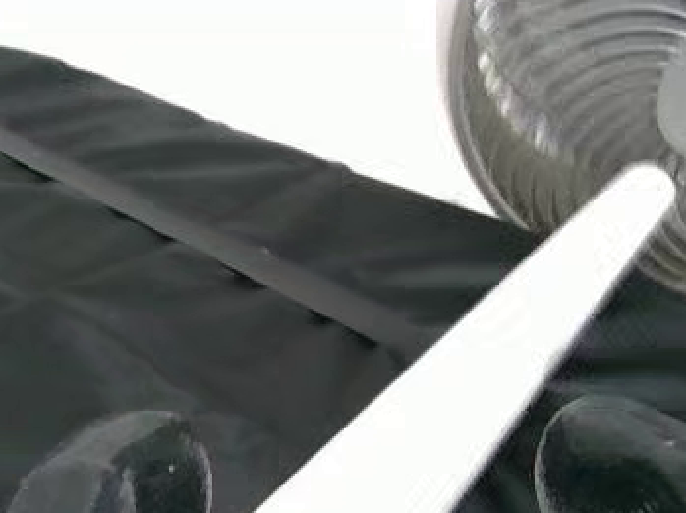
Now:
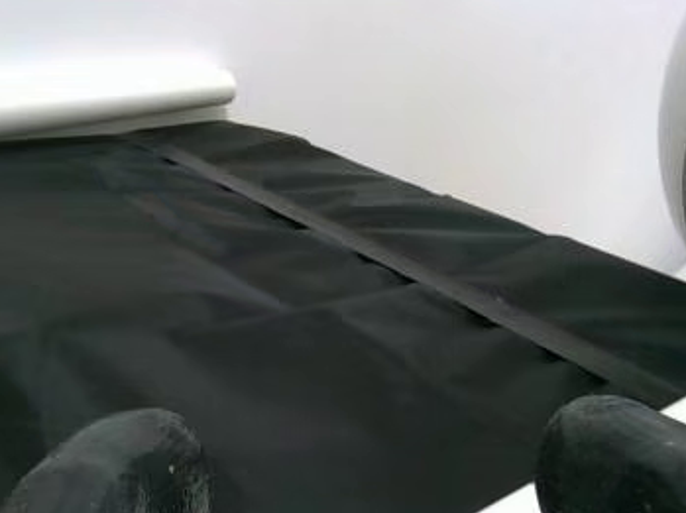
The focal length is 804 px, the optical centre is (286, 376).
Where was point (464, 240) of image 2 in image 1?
[233, 179]
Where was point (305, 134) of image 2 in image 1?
[58, 55]
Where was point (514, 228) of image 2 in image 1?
[288, 159]
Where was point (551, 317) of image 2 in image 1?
[323, 267]
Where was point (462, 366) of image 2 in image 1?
[222, 347]
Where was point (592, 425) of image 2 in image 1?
on the gripper
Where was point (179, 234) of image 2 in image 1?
out of view
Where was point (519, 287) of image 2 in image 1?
[290, 234]
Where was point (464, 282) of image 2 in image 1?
[231, 233]
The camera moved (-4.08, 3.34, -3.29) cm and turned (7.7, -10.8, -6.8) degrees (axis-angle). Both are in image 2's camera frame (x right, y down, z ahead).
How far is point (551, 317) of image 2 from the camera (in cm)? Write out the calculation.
Match in image 1: (323, 267)
Lens distortion: small
Corrected for the turn = (323, 267) rotated by (-7.7, 10.8, 6.8) degrees = (483, 389)
Shift in y = 389 - 317 = 72 px
Pixels from centre = 389 - 376 = 13 px
Depth = (focal length · move down - pixels from centre · move ahead) / shift = (804 · 3.34 - 13 · (-3.29)) / 72 = (2685.36 - (-42.77)) / 72 = 2728.13 / 72 = 37.9 cm
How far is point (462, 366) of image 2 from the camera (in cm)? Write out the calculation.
Match in image 1: (222, 347)
Lens distortion: small
Corrected for the turn = (222, 347) rotated by (-7.7, 10.8, 6.8) degrees = (371, 457)
Shift in x = 371 - 462 = -91 px
Pixels from centre = 371 - 286 = 85 px
Depth = (focal length · move right - pixels from centre · move ahead) / shift = (804 · (-4.08) - 85 · (-3.29)) / (-91) = (-3280.32 - (-279.65)) / (-91) = -3000.67 / (-91) = 33.0 cm
